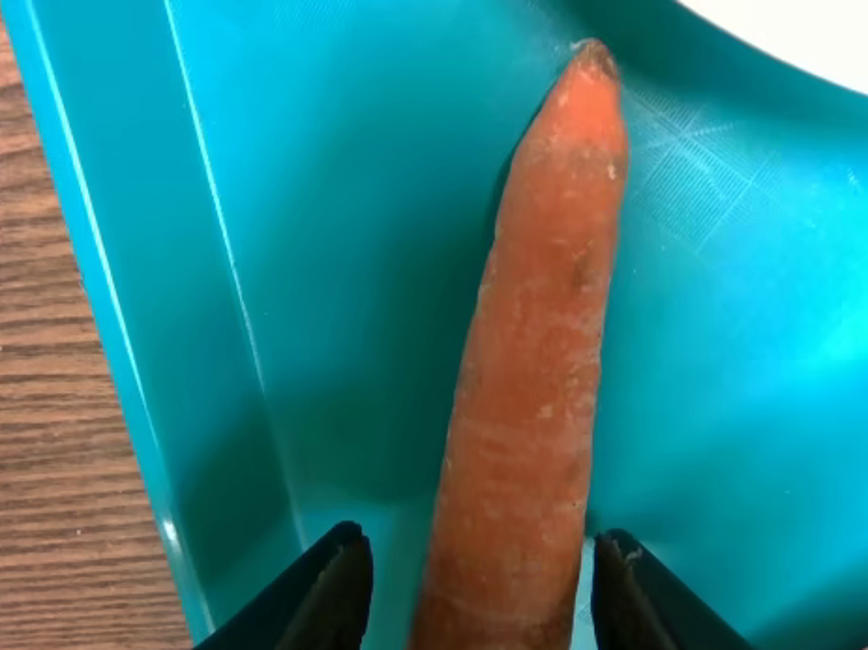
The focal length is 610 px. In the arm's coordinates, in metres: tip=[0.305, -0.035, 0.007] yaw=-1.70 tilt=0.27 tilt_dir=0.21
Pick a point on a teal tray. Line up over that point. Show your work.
Teal tray: pixel (782, 338)
Going straight down, the gripper lands at: (477, 554)
Gap right in the image ~ 0.046 m
Gap up in the image ~ 0.034 m
Image right, in the arm's axes = (cos(yaw), sin(yaw)) = (cos(-1.70), sin(-1.70)) = (-0.129, -0.992)
Image up, in the arm's axes = (-sin(yaw), cos(yaw)) = (0.992, -0.129)
Move = gap right * image right + gap up * image up = 0.046 * (-0.129, -0.992) + 0.034 * (0.992, -0.129) = (0.028, -0.050) m
New position = tip + move = (0.305, -0.035) + (0.028, -0.050) = (0.333, -0.085) m
Length of the move = sqrt(0.028**2 + (-0.050)**2) = 0.057 m
Lined up to begin with (within 0.02 m)? 0.057 >= 0.02, so no
